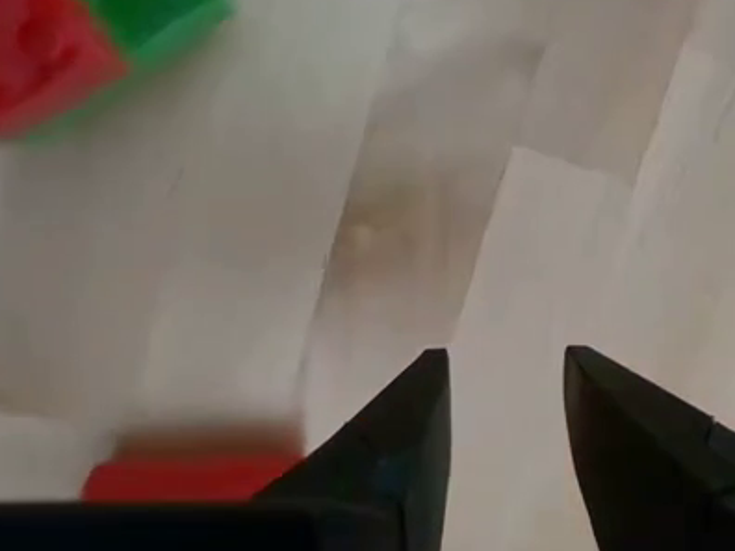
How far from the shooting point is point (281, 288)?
7.64 inches

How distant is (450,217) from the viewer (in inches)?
7.73

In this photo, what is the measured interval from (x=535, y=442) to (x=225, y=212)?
13.3 centimetres

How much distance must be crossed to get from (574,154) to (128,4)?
13.7 cm

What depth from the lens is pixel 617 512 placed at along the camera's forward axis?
7.8 cm

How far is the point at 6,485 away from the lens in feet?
0.640

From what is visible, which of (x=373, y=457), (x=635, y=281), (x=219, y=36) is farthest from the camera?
(x=635, y=281)

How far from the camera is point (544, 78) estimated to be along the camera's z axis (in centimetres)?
19.2

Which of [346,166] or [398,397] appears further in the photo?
[346,166]

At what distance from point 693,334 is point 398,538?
196 mm

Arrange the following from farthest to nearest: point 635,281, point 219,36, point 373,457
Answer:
point 635,281, point 219,36, point 373,457

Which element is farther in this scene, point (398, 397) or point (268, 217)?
point (268, 217)

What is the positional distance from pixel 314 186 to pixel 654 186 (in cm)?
11.8

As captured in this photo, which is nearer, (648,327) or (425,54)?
(425,54)

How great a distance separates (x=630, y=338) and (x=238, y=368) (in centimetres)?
13.7

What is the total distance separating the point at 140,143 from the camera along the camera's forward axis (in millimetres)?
182

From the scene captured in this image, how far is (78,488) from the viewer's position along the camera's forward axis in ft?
0.649

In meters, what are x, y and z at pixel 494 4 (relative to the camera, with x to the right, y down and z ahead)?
(0.040, -0.085, 0.186)

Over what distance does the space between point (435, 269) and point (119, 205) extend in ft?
0.319

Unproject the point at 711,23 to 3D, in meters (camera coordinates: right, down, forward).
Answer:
(0.118, -0.087, 0.195)

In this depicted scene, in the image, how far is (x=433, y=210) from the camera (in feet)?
0.640

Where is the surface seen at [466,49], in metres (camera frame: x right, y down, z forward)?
(0.032, -0.071, 0.188)

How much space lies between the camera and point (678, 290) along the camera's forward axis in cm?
21.0
